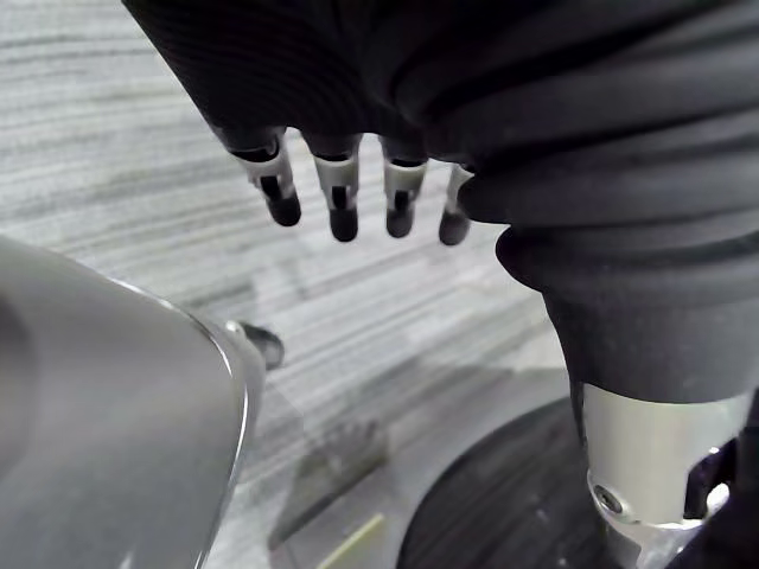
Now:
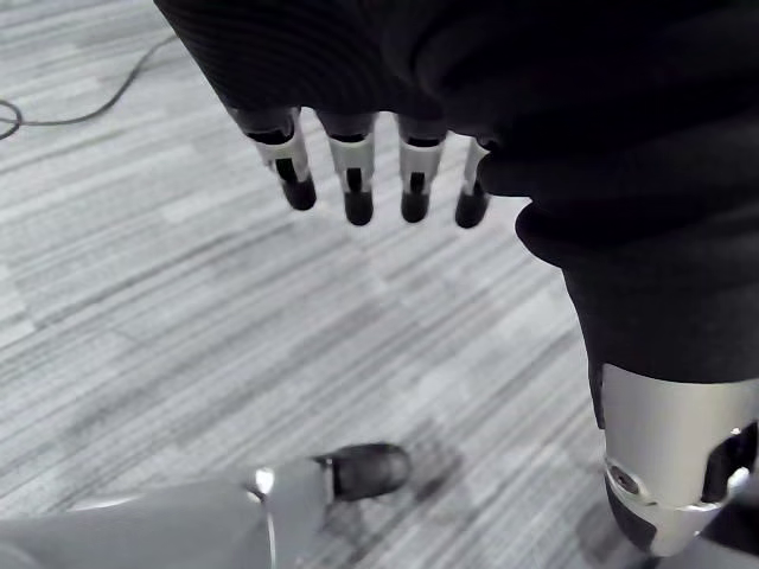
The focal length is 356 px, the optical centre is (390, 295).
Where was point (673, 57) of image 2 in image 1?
on the gripper
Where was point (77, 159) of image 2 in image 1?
out of view
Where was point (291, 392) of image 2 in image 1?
[97, 217]
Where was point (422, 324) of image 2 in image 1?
hidden
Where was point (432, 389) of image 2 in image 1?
[256, 257]
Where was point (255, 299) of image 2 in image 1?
[83, 112]
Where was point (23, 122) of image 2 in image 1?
out of view
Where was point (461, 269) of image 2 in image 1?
hidden
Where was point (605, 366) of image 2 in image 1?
on the gripper
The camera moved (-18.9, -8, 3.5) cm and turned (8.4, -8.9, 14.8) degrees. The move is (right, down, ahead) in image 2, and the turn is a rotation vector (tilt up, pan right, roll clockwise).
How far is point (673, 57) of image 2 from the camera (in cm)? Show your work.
Same point in image 1: it moves with the camera, so can't triangulate
Depth by eye ≈ 3.8 cm
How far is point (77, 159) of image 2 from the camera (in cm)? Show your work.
Same point in image 1: out of view, so can't triangulate
Depth by eye ≈ 61.1 cm
